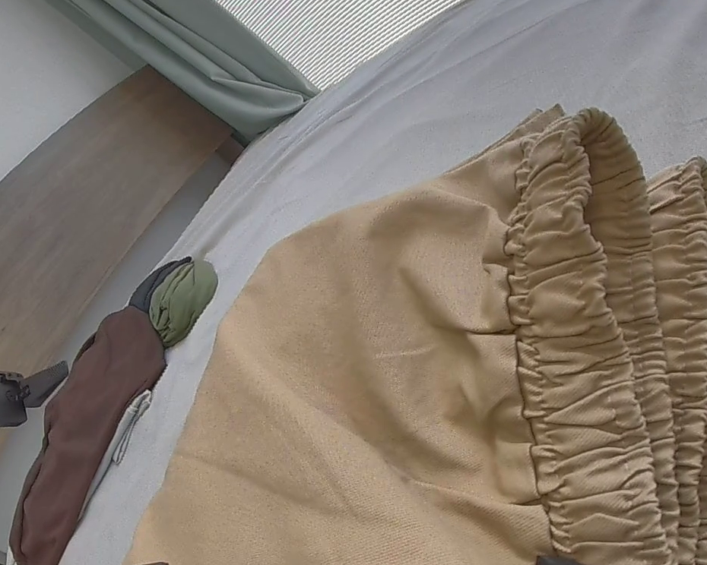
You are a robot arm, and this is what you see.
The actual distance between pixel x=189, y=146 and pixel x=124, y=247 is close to 43.5 cm.
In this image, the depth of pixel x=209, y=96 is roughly 120.1 cm.
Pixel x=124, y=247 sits 100.2 cm from the camera.
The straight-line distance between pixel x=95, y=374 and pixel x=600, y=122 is 55.2 cm.
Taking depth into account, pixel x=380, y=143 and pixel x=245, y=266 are 19.4 cm apart.
